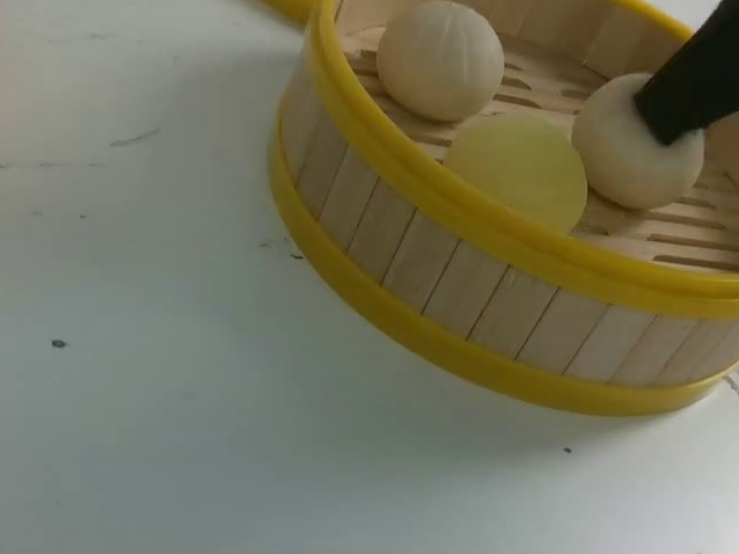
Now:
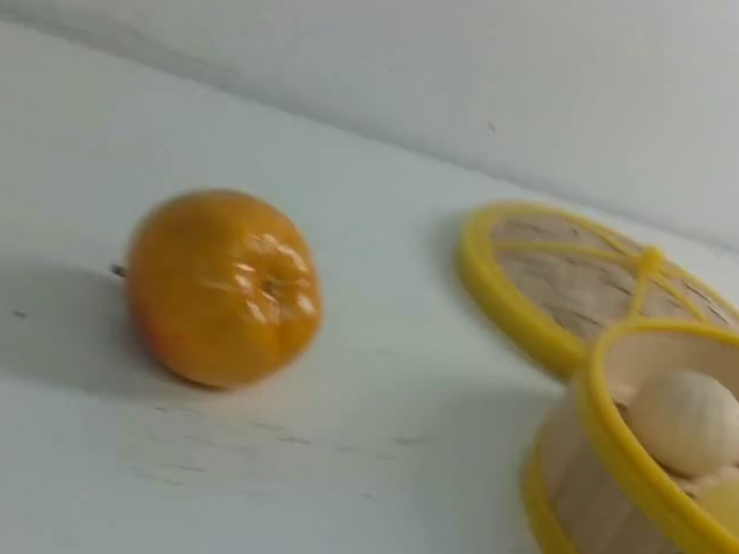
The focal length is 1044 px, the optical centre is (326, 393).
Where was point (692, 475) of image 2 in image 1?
[450, 121]
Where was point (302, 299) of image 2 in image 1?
out of view
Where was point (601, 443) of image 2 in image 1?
[333, 107]
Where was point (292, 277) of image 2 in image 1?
out of view
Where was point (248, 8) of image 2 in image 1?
out of view
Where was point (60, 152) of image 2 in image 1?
out of view
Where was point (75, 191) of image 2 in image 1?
out of view
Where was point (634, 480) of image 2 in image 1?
[370, 145]
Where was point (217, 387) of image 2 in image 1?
out of view
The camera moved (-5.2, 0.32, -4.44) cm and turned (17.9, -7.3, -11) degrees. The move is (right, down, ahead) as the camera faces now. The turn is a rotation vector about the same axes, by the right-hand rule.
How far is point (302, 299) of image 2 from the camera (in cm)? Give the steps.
Match in image 1: out of view, so can't triangulate
Estimated depth ≈ 43.0 cm
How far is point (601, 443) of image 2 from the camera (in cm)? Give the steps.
Match in image 1: (333, 107)
Lens distortion: small
Without the rotation = (333, 107) rotated by (-17.9, 7.3, 11) degrees = (487, 456)
Shift in x = 487 − 601 = -114 px
Pixels from centre = 487 − 326 = 161 px
Depth = (focal length × move right − pixels from centre × move ahead) ÷ shift = (1044 × (-5.2) − 161 × (-4.44)) ÷ (-114) = (-5428.8 − (-714.84)) ÷ (-114) = -4713.96 ÷ (-114) = 41.4 cm
